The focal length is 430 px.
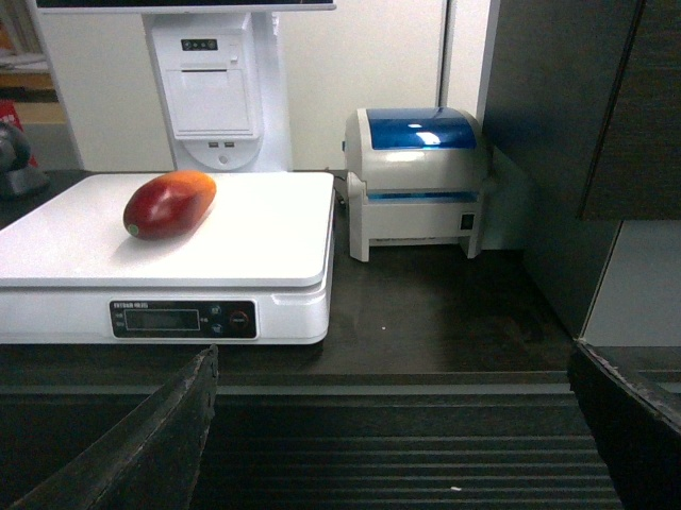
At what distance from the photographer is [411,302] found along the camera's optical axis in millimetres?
488

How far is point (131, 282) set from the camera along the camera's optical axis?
369 millimetres

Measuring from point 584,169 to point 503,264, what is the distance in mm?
276

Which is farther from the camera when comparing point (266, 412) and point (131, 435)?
point (266, 412)

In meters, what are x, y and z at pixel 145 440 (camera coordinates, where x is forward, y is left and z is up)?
(0.071, 0.034, -0.029)

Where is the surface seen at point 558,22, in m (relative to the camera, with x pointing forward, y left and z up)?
(0.325, -0.157, 0.182)

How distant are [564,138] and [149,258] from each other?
0.36 metres

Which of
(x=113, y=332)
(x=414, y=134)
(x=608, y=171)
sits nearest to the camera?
(x=608, y=171)

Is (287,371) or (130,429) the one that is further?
(287,371)

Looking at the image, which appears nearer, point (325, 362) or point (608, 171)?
point (608, 171)

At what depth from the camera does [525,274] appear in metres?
0.53

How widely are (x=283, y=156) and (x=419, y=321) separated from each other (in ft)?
1.23

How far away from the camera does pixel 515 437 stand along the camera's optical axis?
42.5cm

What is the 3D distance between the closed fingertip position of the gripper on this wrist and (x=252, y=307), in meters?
0.29

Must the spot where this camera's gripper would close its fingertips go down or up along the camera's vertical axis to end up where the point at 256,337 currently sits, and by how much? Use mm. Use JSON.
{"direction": "down", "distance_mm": 43}

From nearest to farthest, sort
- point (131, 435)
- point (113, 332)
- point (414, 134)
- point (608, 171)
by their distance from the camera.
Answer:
point (131, 435) → point (608, 171) → point (113, 332) → point (414, 134)

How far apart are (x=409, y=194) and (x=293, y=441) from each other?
30.5 cm

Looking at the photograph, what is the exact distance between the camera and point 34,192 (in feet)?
2.58

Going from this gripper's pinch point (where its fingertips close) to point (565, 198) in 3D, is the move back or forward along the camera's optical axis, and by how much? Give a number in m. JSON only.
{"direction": "forward", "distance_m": 0.216}

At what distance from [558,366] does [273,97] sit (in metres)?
0.52

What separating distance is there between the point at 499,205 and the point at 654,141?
0.26 m

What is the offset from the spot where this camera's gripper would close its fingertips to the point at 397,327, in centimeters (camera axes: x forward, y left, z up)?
(35.0, -4.1, -4.4)

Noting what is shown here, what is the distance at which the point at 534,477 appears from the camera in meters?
0.45

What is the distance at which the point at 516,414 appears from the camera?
0.41m

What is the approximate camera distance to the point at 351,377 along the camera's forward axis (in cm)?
39.6

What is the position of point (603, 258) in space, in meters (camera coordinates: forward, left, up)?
(0.352, -0.207, 0.004)

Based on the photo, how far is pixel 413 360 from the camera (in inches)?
16.21
